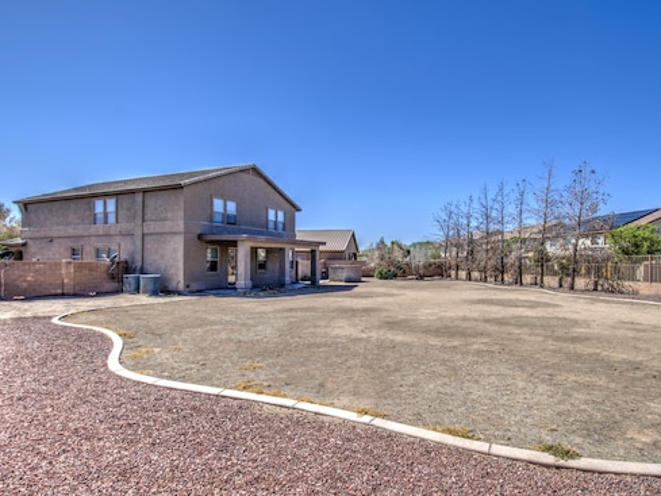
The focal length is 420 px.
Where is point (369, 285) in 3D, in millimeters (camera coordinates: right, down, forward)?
(2579, 2440, 26676)

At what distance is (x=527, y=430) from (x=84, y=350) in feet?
23.1

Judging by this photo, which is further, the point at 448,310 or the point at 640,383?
the point at 448,310

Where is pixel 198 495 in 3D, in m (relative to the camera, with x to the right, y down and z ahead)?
(-0.90, 1.70, 2.96)

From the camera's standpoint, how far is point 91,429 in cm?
413

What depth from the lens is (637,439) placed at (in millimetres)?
3640

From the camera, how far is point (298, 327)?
9.90 m

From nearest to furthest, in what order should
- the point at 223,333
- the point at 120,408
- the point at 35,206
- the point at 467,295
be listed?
the point at 120,408 < the point at 223,333 < the point at 467,295 < the point at 35,206

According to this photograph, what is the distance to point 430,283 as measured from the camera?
2980cm

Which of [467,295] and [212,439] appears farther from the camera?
[467,295]

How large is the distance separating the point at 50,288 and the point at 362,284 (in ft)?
55.7

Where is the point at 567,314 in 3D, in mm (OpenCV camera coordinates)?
(7413, 2082, 12555)

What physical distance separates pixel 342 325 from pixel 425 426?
6328 mm

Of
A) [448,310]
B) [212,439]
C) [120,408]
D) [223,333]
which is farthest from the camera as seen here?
[448,310]

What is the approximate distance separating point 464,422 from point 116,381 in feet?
14.3

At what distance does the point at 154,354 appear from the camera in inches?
284

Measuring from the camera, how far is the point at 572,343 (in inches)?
312

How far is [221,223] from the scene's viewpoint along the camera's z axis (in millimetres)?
21869

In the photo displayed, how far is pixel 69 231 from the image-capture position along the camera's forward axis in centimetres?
2373

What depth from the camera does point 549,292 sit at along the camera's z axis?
21.5 metres

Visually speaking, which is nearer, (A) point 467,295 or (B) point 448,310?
(B) point 448,310

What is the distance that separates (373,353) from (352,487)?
13.9 feet

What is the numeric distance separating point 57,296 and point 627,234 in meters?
30.3
